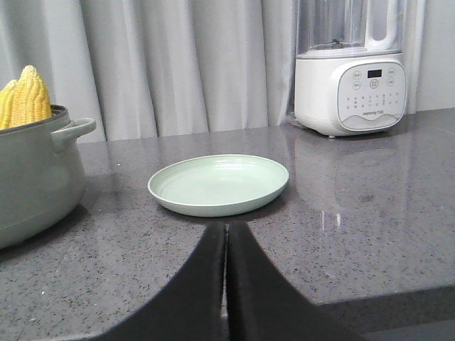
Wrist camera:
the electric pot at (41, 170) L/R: Left.
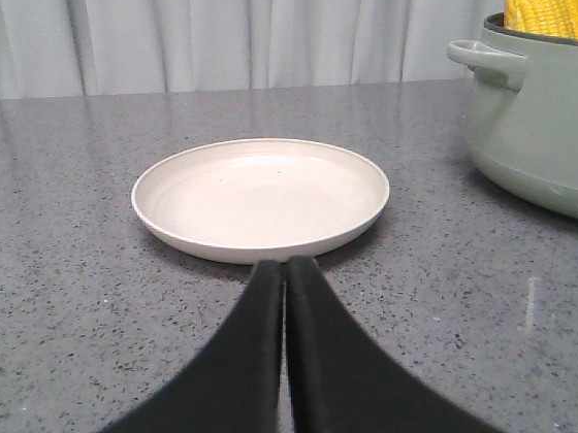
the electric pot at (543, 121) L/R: Right.
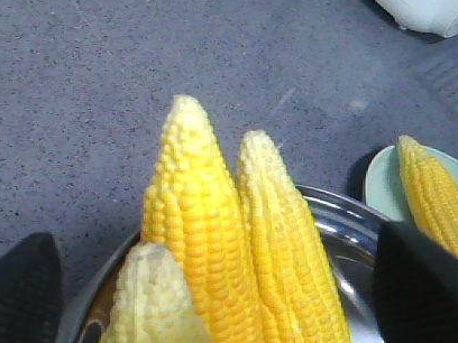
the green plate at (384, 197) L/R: Right.
